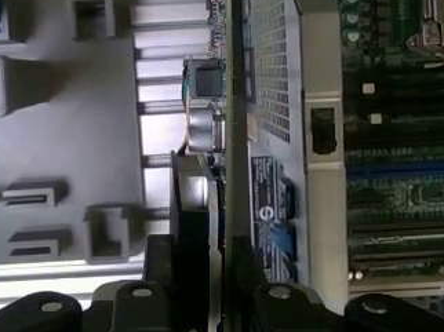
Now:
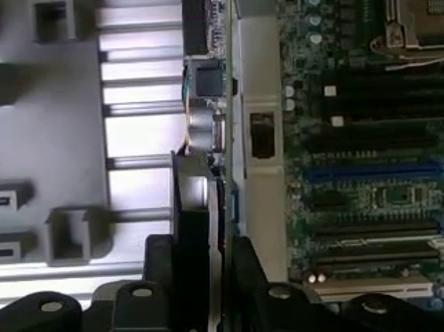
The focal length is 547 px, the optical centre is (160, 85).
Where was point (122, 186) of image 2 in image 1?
[156, 184]
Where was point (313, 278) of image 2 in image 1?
[351, 275]
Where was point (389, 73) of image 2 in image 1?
[426, 71]
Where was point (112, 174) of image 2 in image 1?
[147, 171]
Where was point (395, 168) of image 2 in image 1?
[431, 166]
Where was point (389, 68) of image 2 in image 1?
[426, 65]
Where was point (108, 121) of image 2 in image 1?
[143, 119]
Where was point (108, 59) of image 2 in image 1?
[142, 57]
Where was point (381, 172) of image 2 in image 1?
[417, 170]
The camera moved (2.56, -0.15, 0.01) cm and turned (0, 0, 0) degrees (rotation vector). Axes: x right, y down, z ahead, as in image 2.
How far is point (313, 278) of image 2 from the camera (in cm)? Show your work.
Match in image 1: (351, 275)
Lens distortion: small
With the camera's turn undone = (351, 275) rotated by (0, 0, 0) degrees = (351, 275)
Parallax in x = 351 - 313 = 38 px
Pixels from centre = 351 - 160 = 191 px
Depth = (focal length * move right - pixels from centre * move ahead) / parallax = (547 * 2.56 - 191 * 0.01) / 38 = (1400.32 - 1.91) / 38 = 1398.41 / 38 = 36.8 cm
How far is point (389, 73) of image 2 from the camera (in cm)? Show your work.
Match in image 1: (426, 71)
Lens distortion: small
With the camera's turn undone = (426, 71) rotated by (0, 0, 0) degrees = (426, 71)
Parallax in x = 426 - 389 = 37 px
Pixels from centre = 426 - 160 = 266 px
Depth = (focal length * move right - pixels from centre * move ahead) / parallax = (547 * 2.56 - 266 * 0.01) / 37 = (1400.32 - 2.66) / 37 = 1397.66 / 37 = 37.8 cm
